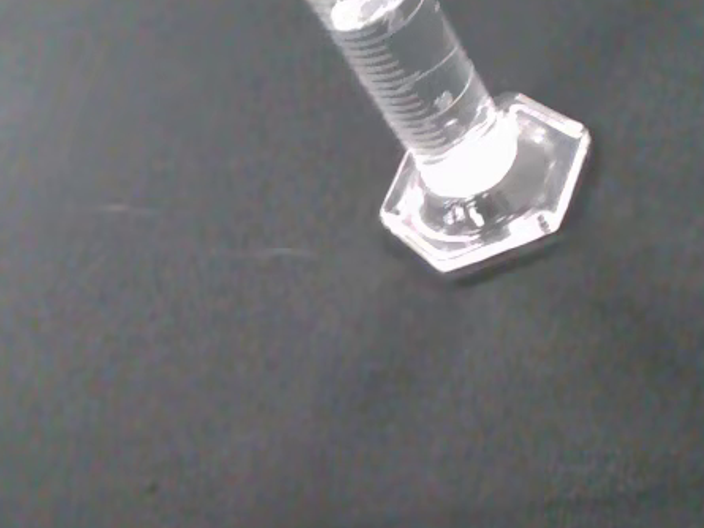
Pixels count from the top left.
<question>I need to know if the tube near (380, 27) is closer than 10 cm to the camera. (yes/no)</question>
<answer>No.</answer>
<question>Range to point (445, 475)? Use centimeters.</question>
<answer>About 23.0 cm.</answer>
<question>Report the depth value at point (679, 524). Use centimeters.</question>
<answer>About 19.8 cm.</answer>
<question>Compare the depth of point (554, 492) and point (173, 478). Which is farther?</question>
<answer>Point (173, 478).</answer>
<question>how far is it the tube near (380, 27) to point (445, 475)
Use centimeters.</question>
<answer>About 10.6 cm.</answer>
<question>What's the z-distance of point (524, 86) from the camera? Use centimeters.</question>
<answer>About 29.4 cm.</answer>
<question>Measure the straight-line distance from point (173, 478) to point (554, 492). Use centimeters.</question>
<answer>About 10.9 cm.</answer>
